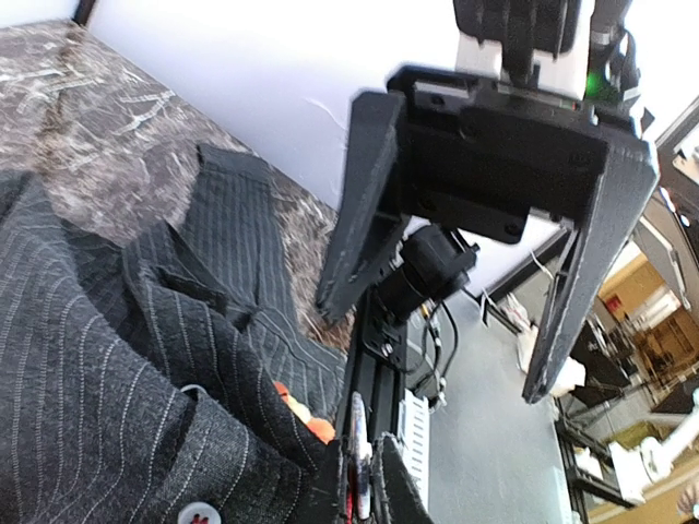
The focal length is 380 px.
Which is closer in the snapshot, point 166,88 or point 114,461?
point 114,461

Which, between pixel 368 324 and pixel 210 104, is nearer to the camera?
pixel 368 324

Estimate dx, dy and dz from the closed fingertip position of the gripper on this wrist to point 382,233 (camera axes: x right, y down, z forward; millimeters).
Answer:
(13, -64, 53)

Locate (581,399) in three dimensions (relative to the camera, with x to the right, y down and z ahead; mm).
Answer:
(2234, 1309, 2869)

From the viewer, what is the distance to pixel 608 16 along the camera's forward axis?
0.113 metres

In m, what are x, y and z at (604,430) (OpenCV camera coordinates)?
(2.822, 1.850, 3.083)

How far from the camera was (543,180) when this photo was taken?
0.126 meters

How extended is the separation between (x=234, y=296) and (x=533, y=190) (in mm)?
284

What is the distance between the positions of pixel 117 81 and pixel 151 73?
120 millimetres

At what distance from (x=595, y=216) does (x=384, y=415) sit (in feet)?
1.122

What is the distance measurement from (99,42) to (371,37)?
0.466 meters

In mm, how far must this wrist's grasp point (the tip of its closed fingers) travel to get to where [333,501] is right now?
36

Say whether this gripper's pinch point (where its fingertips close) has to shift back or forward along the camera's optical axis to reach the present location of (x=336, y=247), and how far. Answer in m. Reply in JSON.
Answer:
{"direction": "forward", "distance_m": 0.019}

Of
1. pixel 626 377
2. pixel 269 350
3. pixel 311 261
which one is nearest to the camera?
pixel 269 350

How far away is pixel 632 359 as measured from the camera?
2.967 metres

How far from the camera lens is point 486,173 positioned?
0.138m

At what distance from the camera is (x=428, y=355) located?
49.9 centimetres

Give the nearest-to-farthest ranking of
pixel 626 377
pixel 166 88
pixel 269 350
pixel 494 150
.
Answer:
pixel 494 150
pixel 269 350
pixel 166 88
pixel 626 377

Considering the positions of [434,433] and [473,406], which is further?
[473,406]

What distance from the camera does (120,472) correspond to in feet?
0.437

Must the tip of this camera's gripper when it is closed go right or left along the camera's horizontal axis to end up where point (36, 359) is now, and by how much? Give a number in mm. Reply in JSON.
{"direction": "left", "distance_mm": 158}

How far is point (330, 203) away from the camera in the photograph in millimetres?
651

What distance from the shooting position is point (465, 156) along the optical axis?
0.137m

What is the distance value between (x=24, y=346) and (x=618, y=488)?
102.9cm

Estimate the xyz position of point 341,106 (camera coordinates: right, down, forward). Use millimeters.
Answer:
(-4, -244, 563)

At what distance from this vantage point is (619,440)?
8.701 feet
